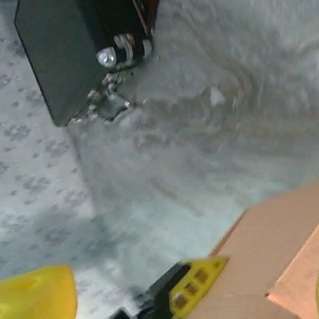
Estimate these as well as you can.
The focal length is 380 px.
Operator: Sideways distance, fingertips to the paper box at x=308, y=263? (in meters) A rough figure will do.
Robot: Should be 0.06 meters to the right.
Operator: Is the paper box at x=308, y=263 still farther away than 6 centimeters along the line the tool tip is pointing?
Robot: yep
